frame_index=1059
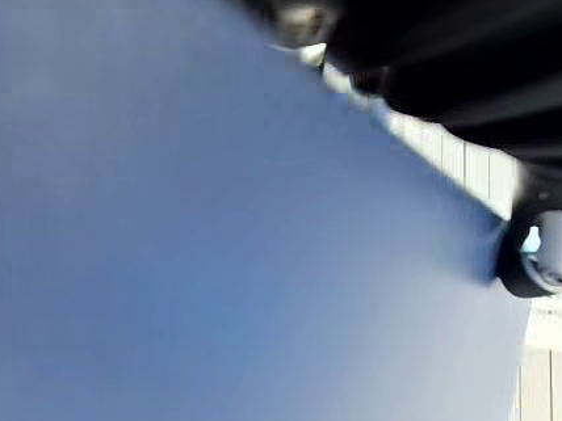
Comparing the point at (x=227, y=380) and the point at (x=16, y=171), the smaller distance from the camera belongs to the point at (x=16, y=171).
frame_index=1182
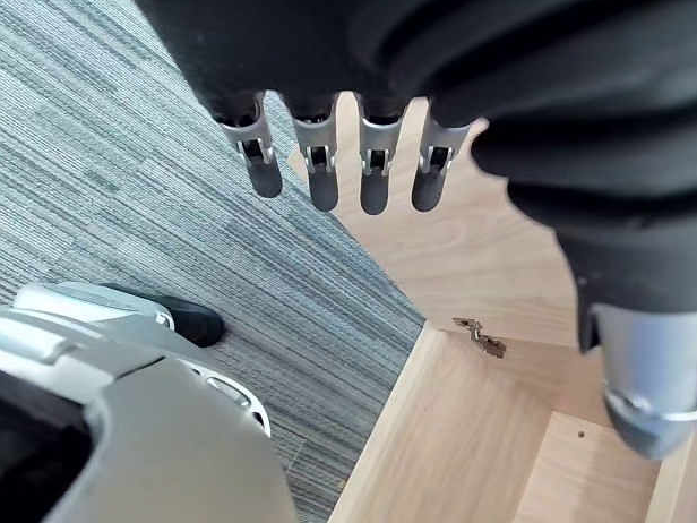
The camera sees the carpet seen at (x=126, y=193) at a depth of 55.1 cm.
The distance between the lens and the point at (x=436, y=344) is 67.0 cm.
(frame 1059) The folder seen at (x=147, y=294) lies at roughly 9.3 cm from the camera.
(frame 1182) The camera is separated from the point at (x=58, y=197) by 51.9 cm.
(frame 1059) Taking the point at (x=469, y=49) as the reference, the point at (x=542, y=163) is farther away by 8.5 cm.
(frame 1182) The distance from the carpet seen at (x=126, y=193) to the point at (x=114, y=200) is 2.0 cm.
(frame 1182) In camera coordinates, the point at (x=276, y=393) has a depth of 60.4 cm.
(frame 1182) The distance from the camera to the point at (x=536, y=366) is 55.3 cm.
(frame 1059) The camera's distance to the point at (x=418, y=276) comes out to 17.3 cm.
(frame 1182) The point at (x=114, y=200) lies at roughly 54.4 cm from the camera.
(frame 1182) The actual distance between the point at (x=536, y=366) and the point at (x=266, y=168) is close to 58.0 cm.
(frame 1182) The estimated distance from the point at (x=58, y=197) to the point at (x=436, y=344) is 67.1 cm.
